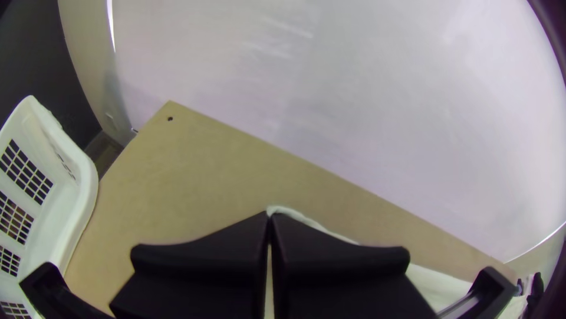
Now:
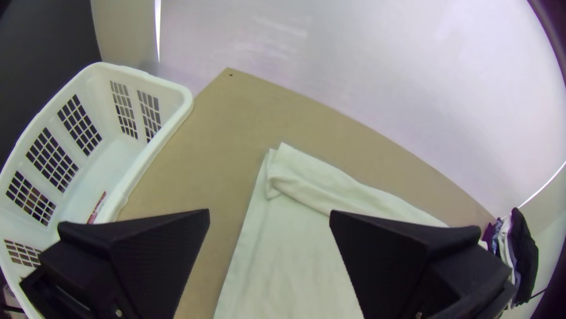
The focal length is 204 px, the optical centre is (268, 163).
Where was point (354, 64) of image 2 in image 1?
[398, 94]
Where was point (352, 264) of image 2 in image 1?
on the gripper
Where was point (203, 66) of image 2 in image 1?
[163, 84]
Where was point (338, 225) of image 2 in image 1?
on the gripper
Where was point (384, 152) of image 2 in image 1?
[424, 258]
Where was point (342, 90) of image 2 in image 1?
[371, 135]
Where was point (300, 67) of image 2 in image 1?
[303, 91]
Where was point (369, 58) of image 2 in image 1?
[426, 87]
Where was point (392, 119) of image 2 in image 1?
[436, 179]
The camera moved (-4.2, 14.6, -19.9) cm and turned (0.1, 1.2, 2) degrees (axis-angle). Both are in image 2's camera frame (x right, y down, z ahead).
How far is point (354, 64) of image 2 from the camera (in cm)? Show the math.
Same point in image 1: (398, 94)
Lens distortion: too large to triangulate
Depth by eye ≈ 42.9 cm
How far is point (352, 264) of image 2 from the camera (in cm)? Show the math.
Same point in image 1: it moves with the camera, so can't triangulate
Depth by eye ≈ 8.1 cm
